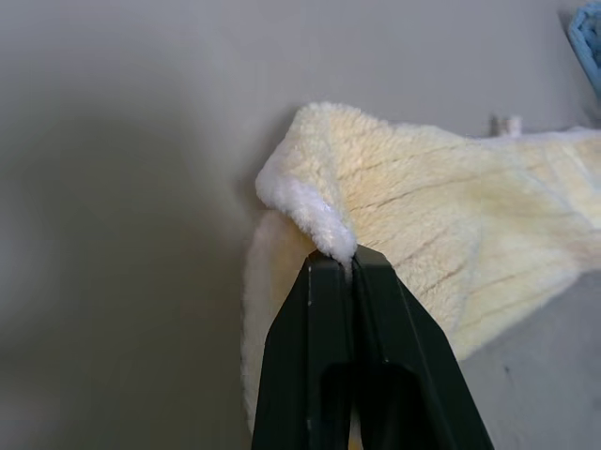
**What's the depth of the spot at pixel (409, 237) in this frame, in m? Digits only.**
0.125

**Okay, the spot at pixel (496, 298) versus the spot at pixel (28, 326): which one's closer to the camera?**
spot at pixel (28, 326)

**Where along the depth axis is the spot at pixel (318, 321), counting from the camera, in m? Digits only.**
0.066

**Find out if the spot at pixel (497, 125) is farther than 0.1 meters from the camera
(Y/N)**
Y.

**How far does the camera sit from the spot at pixel (498, 255), in m? Digits only.**
0.157

